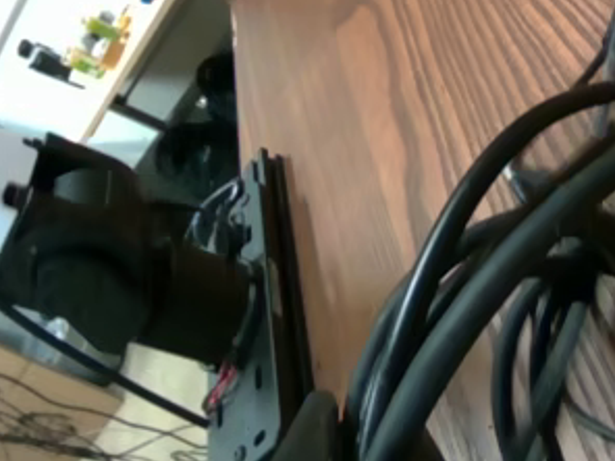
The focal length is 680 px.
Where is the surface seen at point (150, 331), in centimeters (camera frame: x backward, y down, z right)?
(-36.0, 5.1, -8.0)

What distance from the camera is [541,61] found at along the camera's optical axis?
1.000ft

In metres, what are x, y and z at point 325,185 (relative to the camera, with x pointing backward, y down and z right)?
(-0.444, -0.030, 0.013)

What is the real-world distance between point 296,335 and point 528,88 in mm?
186

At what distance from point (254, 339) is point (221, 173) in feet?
6.306

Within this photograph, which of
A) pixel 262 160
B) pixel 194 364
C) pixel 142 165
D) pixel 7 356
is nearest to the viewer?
pixel 194 364

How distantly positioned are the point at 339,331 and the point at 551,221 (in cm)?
29.7

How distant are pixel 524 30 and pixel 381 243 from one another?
0.134 metres

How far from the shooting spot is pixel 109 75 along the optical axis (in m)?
2.093

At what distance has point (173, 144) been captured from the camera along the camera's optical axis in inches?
95.24

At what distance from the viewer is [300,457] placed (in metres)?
0.075

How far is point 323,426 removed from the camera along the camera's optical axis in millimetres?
82

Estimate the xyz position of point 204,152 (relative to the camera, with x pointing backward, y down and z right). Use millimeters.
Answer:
(-2341, -272, -347)

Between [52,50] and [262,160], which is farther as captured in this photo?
[52,50]

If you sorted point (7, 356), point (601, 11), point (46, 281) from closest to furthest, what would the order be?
point (601, 11)
point (46, 281)
point (7, 356)

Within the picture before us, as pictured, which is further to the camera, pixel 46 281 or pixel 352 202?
pixel 352 202

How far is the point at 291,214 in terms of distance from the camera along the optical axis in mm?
471

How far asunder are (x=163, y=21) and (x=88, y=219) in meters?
1.709

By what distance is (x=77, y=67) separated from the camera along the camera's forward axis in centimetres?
221.3

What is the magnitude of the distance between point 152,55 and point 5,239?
2.182m

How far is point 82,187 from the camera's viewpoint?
34.0 cm

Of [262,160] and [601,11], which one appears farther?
[262,160]

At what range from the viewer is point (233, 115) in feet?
7.247
